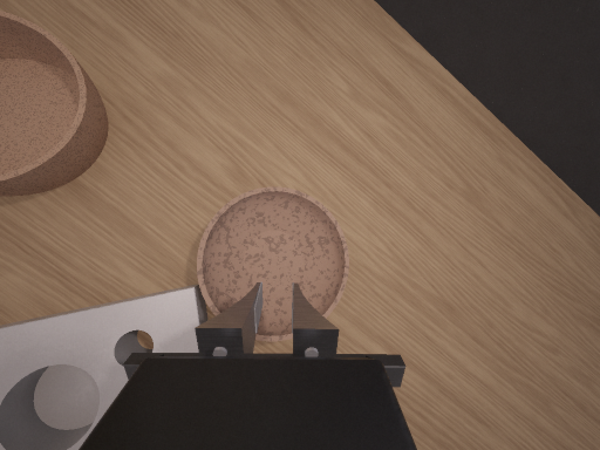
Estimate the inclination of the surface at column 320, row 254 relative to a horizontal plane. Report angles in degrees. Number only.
35
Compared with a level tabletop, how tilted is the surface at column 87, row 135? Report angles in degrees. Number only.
87
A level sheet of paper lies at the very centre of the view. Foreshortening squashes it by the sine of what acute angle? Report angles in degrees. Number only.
74
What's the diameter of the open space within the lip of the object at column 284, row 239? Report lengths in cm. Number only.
11
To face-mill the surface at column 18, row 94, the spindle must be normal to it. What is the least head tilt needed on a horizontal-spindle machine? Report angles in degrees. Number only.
90
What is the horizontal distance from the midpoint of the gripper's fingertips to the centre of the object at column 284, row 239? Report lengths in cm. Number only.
2
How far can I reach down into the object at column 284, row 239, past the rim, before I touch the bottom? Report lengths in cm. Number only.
3
